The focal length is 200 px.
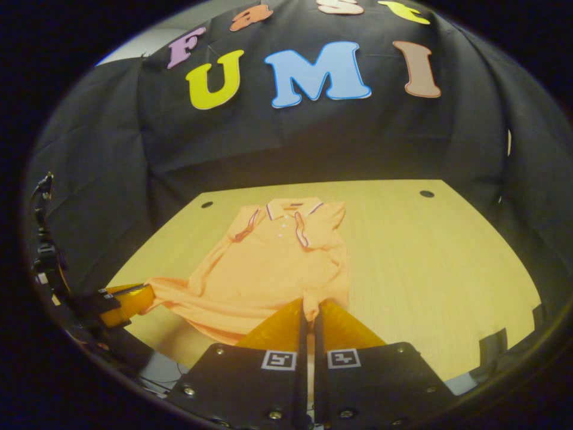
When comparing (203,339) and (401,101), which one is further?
(401,101)

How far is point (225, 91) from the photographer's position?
578mm

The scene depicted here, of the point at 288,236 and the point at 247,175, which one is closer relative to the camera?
the point at 288,236

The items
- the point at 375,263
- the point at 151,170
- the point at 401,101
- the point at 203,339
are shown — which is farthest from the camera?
the point at 151,170

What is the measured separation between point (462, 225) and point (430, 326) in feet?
1.14

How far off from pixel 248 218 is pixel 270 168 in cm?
30.8

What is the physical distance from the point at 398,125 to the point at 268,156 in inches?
20.20

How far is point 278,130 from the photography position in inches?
25.39

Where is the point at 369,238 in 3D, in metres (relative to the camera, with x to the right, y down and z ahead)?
(0.189, 0.062, 0.406)

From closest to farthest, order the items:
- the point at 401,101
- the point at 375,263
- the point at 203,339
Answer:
the point at 203,339 → the point at 375,263 → the point at 401,101

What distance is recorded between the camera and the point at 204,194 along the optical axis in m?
0.88

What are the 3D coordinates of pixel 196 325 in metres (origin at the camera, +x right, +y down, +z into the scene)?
(-0.120, 0.156, 0.183)

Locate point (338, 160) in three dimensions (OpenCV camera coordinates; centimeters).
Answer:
(19.0, -23.5, 67.2)

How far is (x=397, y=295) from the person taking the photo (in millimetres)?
258

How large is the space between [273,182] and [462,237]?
0.71 m

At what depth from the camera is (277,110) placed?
596 millimetres

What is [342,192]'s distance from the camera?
0.64 meters

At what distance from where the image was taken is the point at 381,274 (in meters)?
0.31

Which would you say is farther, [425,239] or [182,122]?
[182,122]

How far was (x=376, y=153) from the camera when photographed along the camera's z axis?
616 mm

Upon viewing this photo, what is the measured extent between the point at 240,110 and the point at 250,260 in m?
0.62

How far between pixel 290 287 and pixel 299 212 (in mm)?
278

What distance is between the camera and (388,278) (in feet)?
0.97
